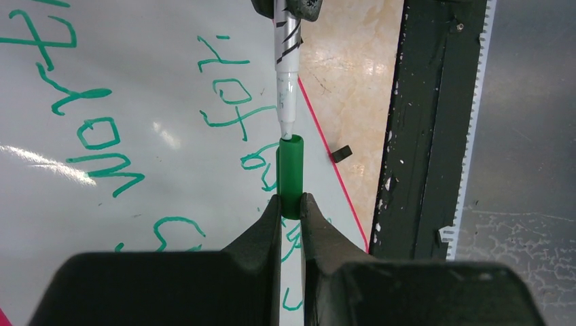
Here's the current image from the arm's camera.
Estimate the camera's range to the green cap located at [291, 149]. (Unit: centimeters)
roughly 13.0 centimeters
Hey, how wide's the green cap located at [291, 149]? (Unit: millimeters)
roughly 12 millimeters
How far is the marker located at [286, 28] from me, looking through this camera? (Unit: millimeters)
roughly 109 millimeters
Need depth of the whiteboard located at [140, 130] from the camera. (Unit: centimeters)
roughly 19.1 centimeters
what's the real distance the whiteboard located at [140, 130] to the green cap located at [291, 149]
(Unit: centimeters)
roughly 11.7 centimeters
